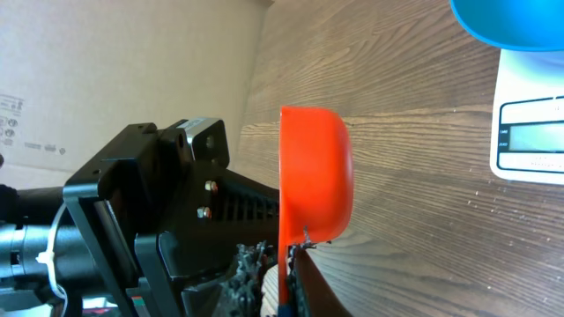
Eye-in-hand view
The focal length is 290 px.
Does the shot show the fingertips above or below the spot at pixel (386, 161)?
Below

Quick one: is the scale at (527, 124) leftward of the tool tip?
No

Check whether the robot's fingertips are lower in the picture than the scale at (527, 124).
Yes

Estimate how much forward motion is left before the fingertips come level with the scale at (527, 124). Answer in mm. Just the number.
141

